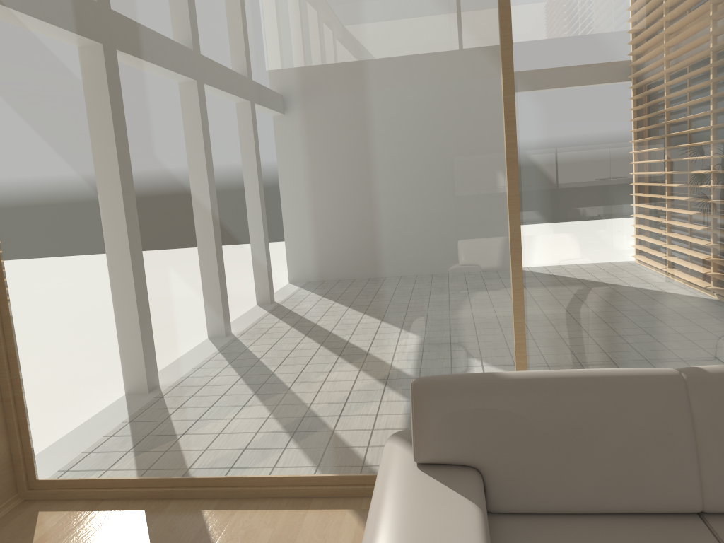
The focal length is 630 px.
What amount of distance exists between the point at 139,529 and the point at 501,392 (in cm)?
192

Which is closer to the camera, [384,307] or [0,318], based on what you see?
[384,307]

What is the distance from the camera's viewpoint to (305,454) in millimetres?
3127

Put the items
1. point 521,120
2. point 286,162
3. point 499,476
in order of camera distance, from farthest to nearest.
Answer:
point 286,162 → point 521,120 → point 499,476

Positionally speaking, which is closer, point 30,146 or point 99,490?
point 30,146

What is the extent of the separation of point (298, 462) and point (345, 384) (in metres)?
0.48

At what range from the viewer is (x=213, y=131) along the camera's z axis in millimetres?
2944

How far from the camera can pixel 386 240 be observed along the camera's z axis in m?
2.92

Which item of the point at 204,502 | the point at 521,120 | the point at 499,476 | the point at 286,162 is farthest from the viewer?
the point at 204,502

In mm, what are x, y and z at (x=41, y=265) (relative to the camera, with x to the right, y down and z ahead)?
(-1617, -30, 3161)

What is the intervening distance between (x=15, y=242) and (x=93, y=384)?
820 mm

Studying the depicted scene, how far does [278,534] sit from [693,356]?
202cm

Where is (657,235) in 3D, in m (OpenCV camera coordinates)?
(1.29, -0.16, 2.73)

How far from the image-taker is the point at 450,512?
1.79m

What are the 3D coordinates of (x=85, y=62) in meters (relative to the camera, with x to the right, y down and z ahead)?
(-1.31, -0.99, 2.97)

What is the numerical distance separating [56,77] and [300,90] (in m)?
1.20

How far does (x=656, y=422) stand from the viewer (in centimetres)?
199

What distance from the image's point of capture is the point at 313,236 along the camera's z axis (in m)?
2.96

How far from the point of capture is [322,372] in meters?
3.05

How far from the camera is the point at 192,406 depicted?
3169 millimetres

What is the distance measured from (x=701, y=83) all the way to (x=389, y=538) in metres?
2.22

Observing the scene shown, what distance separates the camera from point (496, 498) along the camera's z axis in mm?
2025
